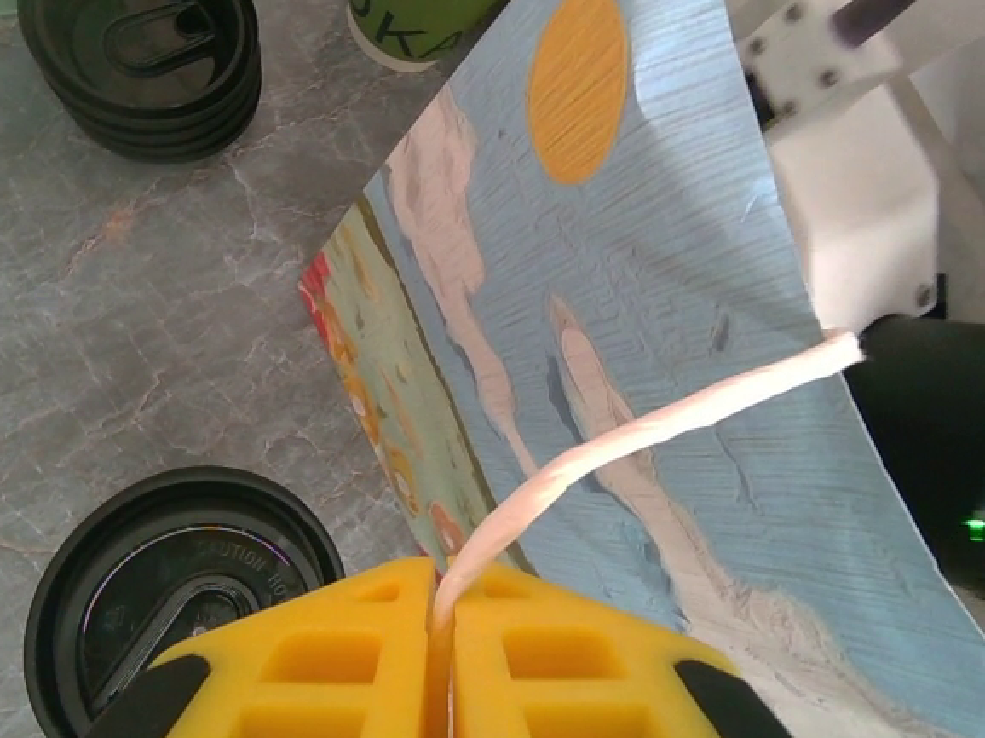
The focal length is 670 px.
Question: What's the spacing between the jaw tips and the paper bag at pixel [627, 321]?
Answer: around 6.0 centimeters

